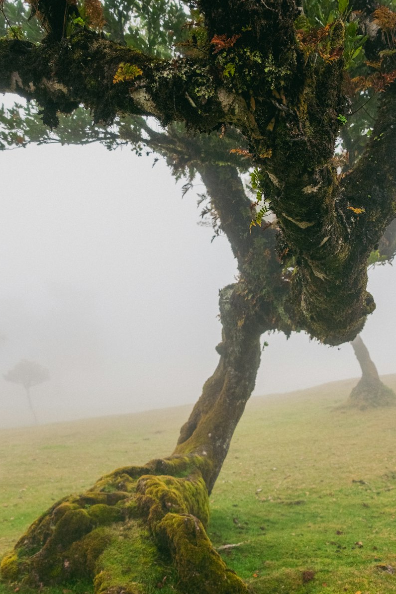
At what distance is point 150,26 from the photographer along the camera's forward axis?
34.2 ft

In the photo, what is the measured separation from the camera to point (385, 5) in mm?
7742

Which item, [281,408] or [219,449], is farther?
[281,408]

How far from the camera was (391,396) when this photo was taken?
98.0ft

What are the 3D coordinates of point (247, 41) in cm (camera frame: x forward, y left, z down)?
(376, -49, -255)

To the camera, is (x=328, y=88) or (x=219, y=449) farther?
(x=219, y=449)

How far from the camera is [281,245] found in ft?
23.1

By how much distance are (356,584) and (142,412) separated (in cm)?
4220

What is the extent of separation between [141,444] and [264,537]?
1889cm

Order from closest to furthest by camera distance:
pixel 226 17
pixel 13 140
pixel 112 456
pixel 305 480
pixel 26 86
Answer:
pixel 226 17 < pixel 26 86 < pixel 13 140 < pixel 305 480 < pixel 112 456

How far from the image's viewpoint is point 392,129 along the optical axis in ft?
22.8

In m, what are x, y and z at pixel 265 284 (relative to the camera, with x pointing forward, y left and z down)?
(11.96, -2.11, -0.41)

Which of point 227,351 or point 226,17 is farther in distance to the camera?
point 227,351

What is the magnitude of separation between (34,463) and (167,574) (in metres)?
18.9

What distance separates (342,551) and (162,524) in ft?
13.2

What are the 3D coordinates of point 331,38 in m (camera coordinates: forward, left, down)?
(4.34, -1.55, -2.99)

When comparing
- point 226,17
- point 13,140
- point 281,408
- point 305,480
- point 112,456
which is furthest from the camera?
point 281,408

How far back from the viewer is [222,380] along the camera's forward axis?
45.3 feet

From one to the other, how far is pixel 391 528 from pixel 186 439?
20.5ft

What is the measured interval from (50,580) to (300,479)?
38.1 ft

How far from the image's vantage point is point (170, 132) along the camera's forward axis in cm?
1151

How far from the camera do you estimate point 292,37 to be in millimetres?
3813

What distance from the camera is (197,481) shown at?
33.7ft
